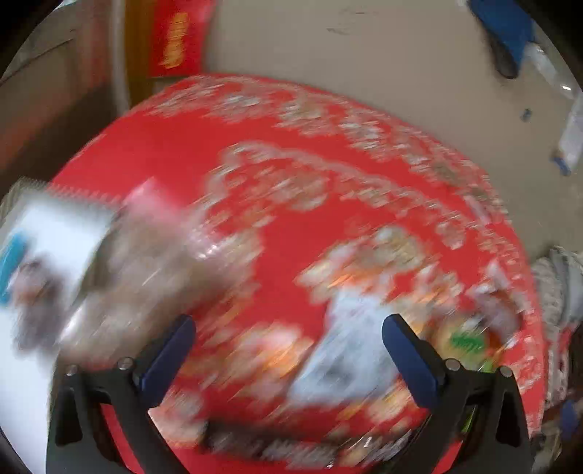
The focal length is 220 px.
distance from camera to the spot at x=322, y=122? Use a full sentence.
The z-distance from the camera to the spot at x=322, y=122 is 301 millimetres.
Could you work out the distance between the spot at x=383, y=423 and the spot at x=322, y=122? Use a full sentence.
Between the spot at x=383, y=423 and the spot at x=322, y=122, the distance is 371 millimetres.
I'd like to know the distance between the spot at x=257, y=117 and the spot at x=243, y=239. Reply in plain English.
Straight-line distance, the spot at x=257, y=117 to the spot at x=243, y=239: 211 millimetres.
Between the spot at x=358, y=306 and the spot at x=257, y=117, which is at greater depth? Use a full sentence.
Given the spot at x=358, y=306 and the spot at x=257, y=117, the farther one from the lens is the spot at x=257, y=117.
